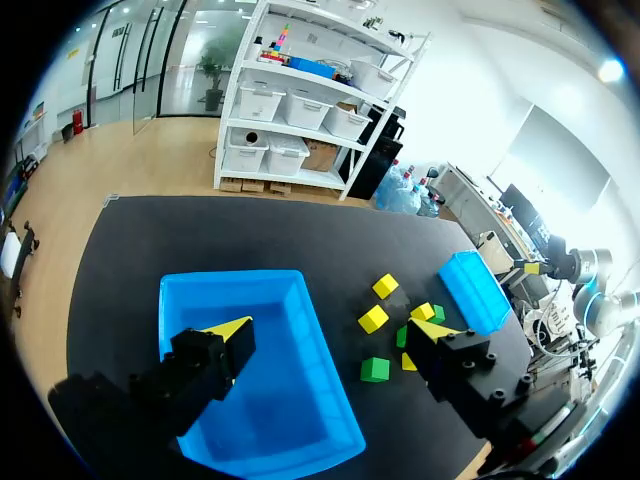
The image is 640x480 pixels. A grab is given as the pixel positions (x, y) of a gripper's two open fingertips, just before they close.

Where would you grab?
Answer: [[373, 278], [392, 298]]

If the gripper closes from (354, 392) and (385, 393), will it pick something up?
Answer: No

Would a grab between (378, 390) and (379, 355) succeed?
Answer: Yes

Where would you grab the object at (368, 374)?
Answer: [[370, 356], [374, 386]]

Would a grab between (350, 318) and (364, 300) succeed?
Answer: No

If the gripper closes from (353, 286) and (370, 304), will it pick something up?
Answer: No

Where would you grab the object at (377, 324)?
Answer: [[360, 312], [377, 332]]

